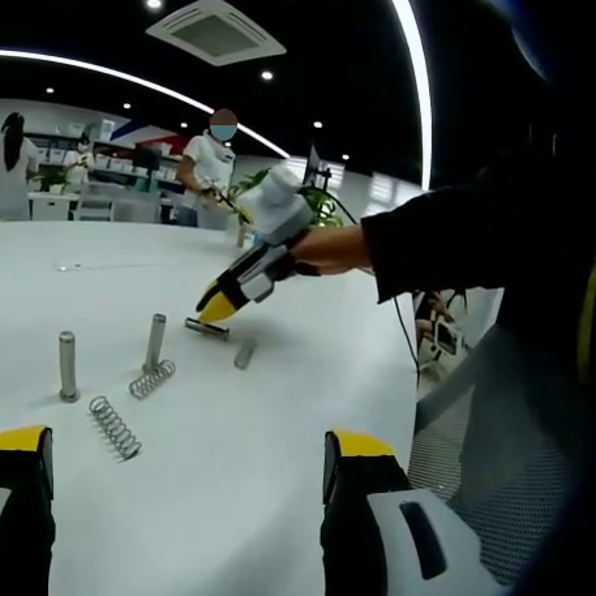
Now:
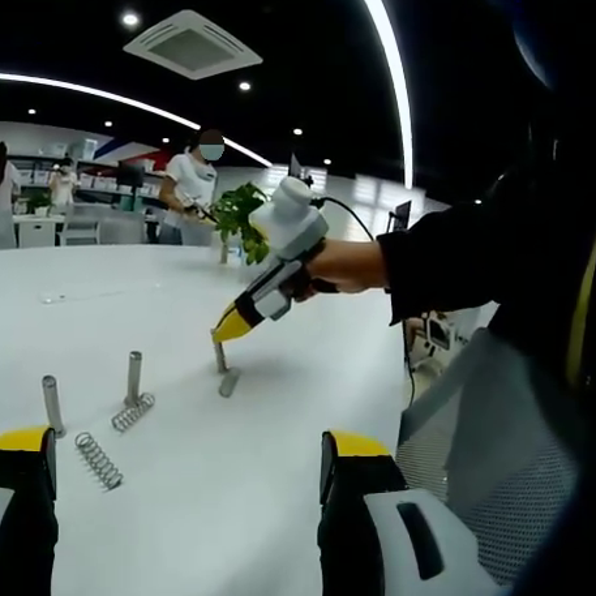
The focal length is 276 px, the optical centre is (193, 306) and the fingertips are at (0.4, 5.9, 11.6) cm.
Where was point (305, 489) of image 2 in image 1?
[311, 477]
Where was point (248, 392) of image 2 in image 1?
[263, 367]
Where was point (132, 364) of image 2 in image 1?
[154, 327]
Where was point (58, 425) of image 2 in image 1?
[71, 389]
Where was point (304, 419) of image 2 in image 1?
[316, 400]
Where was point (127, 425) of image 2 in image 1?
[145, 392]
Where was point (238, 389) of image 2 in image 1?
[253, 362]
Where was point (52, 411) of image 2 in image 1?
[67, 372]
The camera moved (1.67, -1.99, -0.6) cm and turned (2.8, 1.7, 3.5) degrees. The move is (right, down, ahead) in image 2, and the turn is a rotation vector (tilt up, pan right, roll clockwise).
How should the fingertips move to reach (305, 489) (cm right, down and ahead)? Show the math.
Same point in image 1: (311, 477)
Lens distortion: too large to triangulate
Depth ≈ 18.1 cm
Right of the camera ≈ 9.4 cm
Down from the camera ≈ 15.4 cm
Offset = (right, down, depth) - fingertips = (9.4, 15.4, 18.1) - (0.4, 5.9, 11.6) = (9.0, 9.5, 6.5) cm
Between the fingers? no
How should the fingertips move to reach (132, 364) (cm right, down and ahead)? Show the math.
Same point in image 1: (154, 327)
Lens distortion: small
Corrected for the turn = (154, 327) rotated by (-2.8, -1.7, -3.5) degrees = (147, 343)
Shift in y = 343 - 364 = -21 px
Pixels from centre = 343 - 306 = 37 px
Depth = (focal length * move down - pixels from centre * move ahead) / shift = (276 * (-1.99) - 37 * (-0.6)) / (-21) = (-549.24 - (-22.2)) / (-21) = -527.04 / (-21) = 25.1 cm
Right of the camera ≈ -5.8 cm
Down from the camera ≈ 5.4 cm
Offset = (right, down, depth) - fingertips = (-5.8, 5.4, 25.1) - (0.4, 5.9, 11.6) = (-6.2, -0.5, 13.5) cm
Between the fingers? no
